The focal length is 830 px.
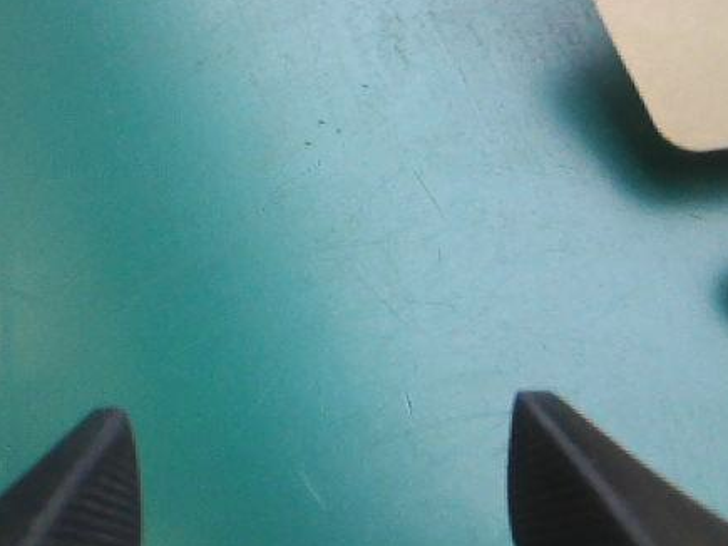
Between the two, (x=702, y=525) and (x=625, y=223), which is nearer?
(x=702, y=525)

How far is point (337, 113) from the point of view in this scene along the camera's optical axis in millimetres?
417

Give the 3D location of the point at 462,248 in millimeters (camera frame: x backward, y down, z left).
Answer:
(-384, -11, -45)

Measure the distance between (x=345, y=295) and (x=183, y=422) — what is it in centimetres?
9.3

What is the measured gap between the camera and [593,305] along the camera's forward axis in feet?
1.206

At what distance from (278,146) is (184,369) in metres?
0.121

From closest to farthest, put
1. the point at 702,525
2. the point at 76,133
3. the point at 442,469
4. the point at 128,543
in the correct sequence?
the point at 702,525 → the point at 128,543 → the point at 442,469 → the point at 76,133

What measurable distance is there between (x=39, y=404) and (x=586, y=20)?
0.324 meters

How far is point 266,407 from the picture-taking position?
36.9cm

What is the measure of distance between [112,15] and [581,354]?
310 mm

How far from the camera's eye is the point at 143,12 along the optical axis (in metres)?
0.455

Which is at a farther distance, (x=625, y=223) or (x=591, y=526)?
(x=625, y=223)

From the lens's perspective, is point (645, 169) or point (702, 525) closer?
point (702, 525)

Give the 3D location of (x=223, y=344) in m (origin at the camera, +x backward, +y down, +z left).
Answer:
(-0.382, 0.033, 0.065)

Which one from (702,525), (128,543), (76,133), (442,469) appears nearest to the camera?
(702,525)

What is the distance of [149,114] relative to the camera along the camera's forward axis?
16.95 inches

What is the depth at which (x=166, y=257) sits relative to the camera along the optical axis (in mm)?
400

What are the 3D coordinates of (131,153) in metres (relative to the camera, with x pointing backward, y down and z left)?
(-0.424, -0.063, 0.121)

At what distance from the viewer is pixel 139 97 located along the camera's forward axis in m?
0.435

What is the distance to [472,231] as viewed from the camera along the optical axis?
0.386 m

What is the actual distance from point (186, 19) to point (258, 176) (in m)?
0.110

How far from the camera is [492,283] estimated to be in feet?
1.234

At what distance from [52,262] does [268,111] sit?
0.437ft
